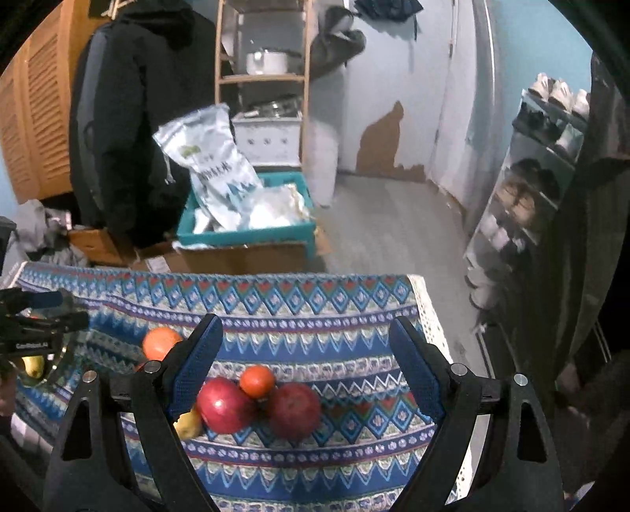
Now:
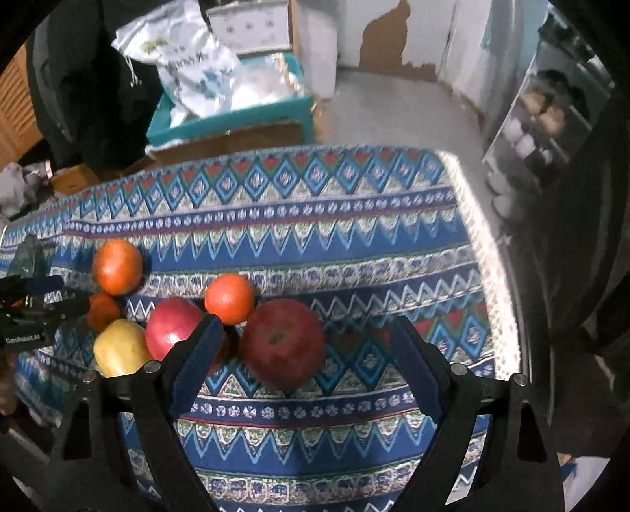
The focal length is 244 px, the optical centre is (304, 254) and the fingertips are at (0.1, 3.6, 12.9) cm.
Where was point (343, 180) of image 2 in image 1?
[336, 303]
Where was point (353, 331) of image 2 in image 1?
[340, 406]
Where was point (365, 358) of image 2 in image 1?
[347, 423]
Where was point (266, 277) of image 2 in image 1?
[281, 369]
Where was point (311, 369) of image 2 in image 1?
[312, 428]
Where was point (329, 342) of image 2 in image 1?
[323, 412]
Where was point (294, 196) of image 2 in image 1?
[301, 314]
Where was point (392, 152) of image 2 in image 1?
[373, 281]
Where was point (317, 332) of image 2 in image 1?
[317, 404]
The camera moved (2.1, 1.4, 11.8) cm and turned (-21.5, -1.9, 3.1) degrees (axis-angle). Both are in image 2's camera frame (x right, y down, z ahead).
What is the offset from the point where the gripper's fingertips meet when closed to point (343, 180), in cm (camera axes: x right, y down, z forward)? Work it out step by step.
In image 1: (336, 303)
Lens distortion: too large to triangulate
Depth by eye ~ 26.6 cm
Right of the camera ~ 4.4 cm
Down from the camera ~ -8.5 cm
From the fingertips = (right, down, depth) - fingertips = (4.4, -8.5, 26.6) - (0.1, 3.6, 12.9) = (4.3, -12.1, 13.7) cm
Would the fingertips close on that exact spot? no
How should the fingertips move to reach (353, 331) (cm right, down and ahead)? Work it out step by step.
In image 1: (340, 406)
Lens distortion: too large to triangulate
Depth by eye ~ 21.0 cm
Right of the camera ~ 4.4 cm
Down from the camera ~ 7.0 cm
From the fingertips = (right, down, depth) - fingertips = (4.4, 7.0, 21.0) - (0.1, 3.6, 12.9) = (4.3, 3.4, 8.1) cm
Would the fingertips close on that exact spot? no
